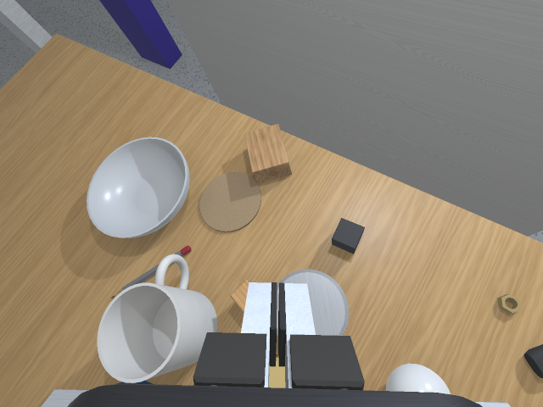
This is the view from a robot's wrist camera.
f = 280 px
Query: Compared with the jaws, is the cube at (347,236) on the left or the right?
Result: Right
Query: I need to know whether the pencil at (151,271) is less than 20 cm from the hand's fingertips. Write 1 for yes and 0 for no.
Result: 0
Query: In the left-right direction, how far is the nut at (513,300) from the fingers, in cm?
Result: Right by 24.4 cm
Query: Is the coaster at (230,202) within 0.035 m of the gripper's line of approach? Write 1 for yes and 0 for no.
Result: 0
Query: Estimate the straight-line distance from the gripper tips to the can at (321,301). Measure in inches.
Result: 7.3 in
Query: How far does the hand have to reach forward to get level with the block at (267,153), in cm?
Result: 27.1 cm
